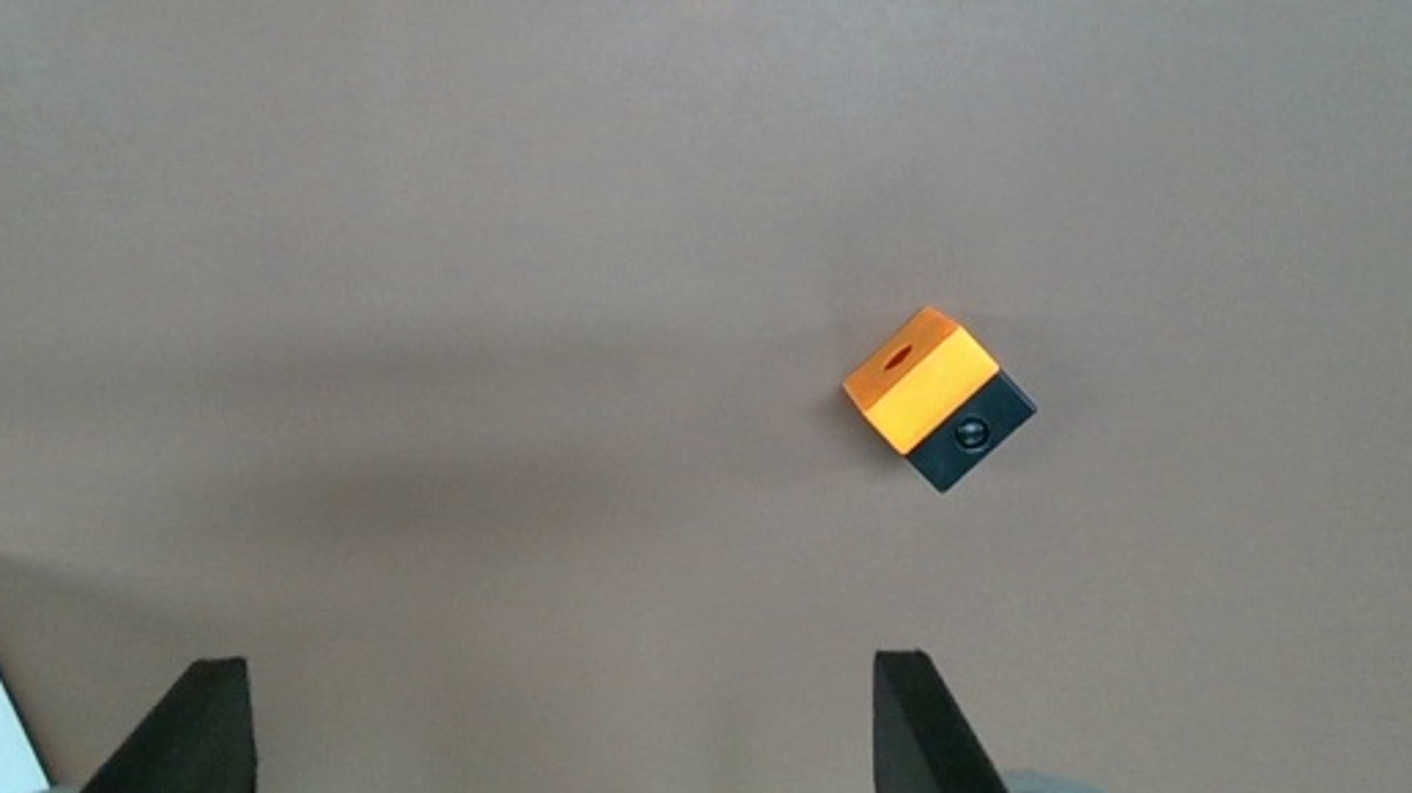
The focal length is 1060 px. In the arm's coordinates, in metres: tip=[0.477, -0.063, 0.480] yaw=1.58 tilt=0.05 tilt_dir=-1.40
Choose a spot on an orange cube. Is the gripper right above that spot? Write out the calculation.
Orange cube: pixel (937, 395)
Where the gripper would land: (648, 287)
Error right in the image ≈ 0.159 m
Error up in the image ≈ -0.051 m
Image right, in the arm's axes = (cos(yaw), sin(yaw)) = (cos(1.58), sin(1.58)) = (-0.009, 1.000)
Image up, in the arm's axes = (-sin(yaw), cos(yaw)) = (-1.000, -0.009)
Move = error right × image right + error up × image up = 0.159 × (-0.009, 1.000) + (-0.051) × (-1.000, -0.009) = (0.050, 0.159) m
Target = tip + move = (0.477, -0.063) + (0.050, 0.159) = (0.527, 0.096) m
Length of the move = √(0.050² + 0.159²) = 0.167 m
Lined up (within 0.02 m)? 0.167 ≥ 0.02, so no
